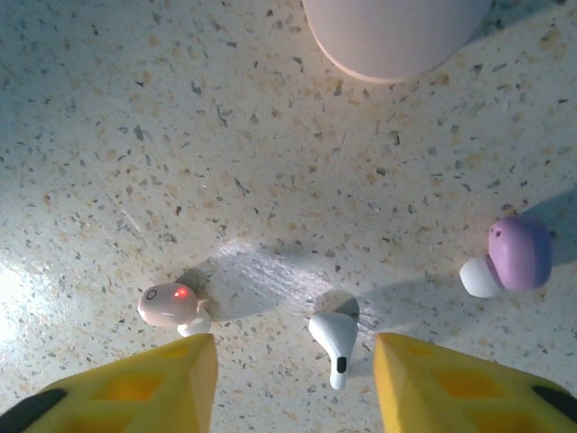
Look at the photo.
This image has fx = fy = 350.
<question>Required end-effector translation to the lilac earbud at (x=517, y=265) (meters)?</question>
<answer>right 0.060 meters, up 0.020 meters, forward 0.011 meters</answer>
<question>Tell me the distance from the camera to the pinkish earbud at (x=167, y=306). Report lengths in meters.</question>
<answer>0.124 meters</answer>
<question>How much lateral travel brings the tool tip in line with the white stemmed earbud at (x=334, y=329) (meters)?</question>
<answer>right 0.014 meters</answer>
<question>Do you need to move left to be aligned with the pinkish earbud at (x=167, y=306)? Answer yes or no.</question>
<answer>yes</answer>
